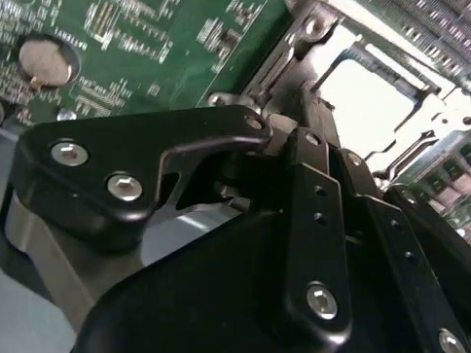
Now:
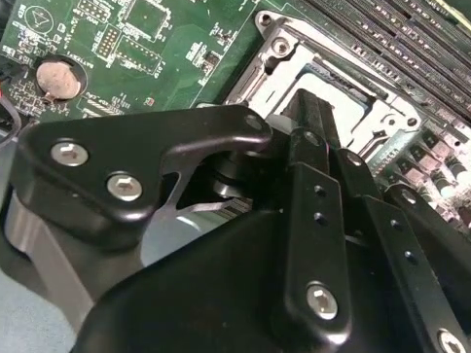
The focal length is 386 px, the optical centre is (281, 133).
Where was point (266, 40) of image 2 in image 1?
[296, 18]
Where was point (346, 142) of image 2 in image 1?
[386, 143]
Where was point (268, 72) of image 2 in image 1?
[297, 57]
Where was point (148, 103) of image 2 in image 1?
[152, 92]
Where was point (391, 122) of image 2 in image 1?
[444, 120]
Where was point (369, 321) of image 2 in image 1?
on the gripper
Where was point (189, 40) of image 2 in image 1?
[201, 16]
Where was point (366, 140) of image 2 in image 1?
[411, 141]
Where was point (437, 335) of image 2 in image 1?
on the gripper
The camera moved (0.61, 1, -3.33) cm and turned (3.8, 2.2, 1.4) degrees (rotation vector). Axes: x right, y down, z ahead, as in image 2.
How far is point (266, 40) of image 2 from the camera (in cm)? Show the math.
Same point in image 1: (296, 18)
Lens distortion: small
Corrected for the turn = (296, 18) rotated by (-3.8, -2.2, -1.4) degrees = (279, 45)
Disparity in x = 279 - 266 = 13 px
Pixels from centre = 279 - 281 = -2 px
Depth = (focal length × move right - pixels from centre × move ahead) / disparity = (386 × 0.61 - (-2) × (-3.33)) / 13 = (235.46 - 6.66) / 13 = 228.8 / 13 = 17.6 cm
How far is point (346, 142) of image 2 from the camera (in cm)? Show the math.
Same point in image 1: (386, 143)
Lens distortion: small
Corrected for the turn = (386, 143) rotated by (-3.8, -2.2, -1.4) degrees = (371, 166)
Disparity in x = 371 - 346 = 25 px
Pixels from centre = 371 - 281 = 90 px
Depth = (focal length × move right - pixels from centre × move ahead) / disparity = (386 × 0.61 - 90 × (-3.33)) / 25 = (235.46 - (-299.7)) / 25 = 535.16 / 25 = 21.4 cm
